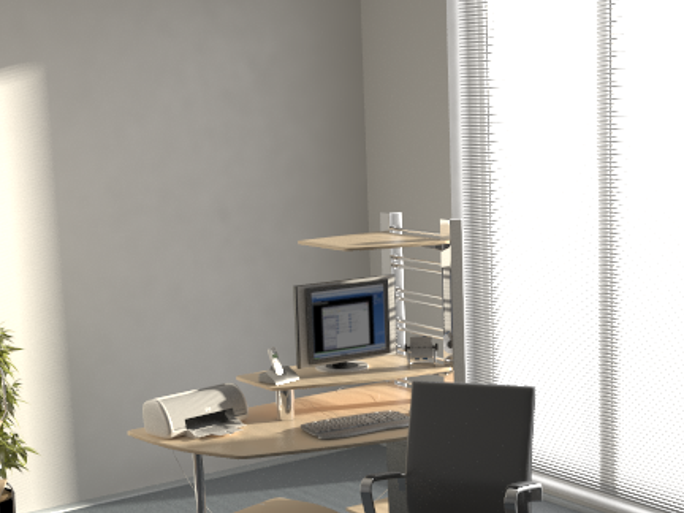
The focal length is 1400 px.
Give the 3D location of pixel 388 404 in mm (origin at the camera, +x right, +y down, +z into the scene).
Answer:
(214, 678, 6399)

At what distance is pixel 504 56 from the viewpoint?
730cm

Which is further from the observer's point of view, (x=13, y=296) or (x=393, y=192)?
(x=393, y=192)

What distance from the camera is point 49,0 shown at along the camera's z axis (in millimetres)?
7168

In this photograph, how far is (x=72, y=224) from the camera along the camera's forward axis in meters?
7.33

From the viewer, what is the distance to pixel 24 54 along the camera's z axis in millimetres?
7117

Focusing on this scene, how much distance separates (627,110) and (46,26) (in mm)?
2919

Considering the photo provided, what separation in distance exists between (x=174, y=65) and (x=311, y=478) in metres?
2.38

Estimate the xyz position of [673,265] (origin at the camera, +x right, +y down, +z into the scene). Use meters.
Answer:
(1.53, 0.04, 6.46)

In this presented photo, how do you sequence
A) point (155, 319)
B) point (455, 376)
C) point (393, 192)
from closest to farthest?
point (455, 376) → point (155, 319) → point (393, 192)

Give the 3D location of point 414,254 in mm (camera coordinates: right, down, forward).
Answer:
(413, -12, 8028)

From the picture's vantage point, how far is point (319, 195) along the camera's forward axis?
8.16m

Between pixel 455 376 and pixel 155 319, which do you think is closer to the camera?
pixel 455 376

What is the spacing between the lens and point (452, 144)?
25.1 feet

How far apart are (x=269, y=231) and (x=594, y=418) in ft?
7.10

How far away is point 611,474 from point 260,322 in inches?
87.5

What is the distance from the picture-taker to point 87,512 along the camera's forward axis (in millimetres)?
7380

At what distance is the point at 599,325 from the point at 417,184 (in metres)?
1.45

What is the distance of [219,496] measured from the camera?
7.56m

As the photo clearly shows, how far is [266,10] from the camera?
7865 mm

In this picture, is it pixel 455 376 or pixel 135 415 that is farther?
pixel 135 415

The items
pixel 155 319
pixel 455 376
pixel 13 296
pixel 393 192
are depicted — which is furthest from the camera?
pixel 393 192

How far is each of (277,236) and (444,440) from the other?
292 centimetres
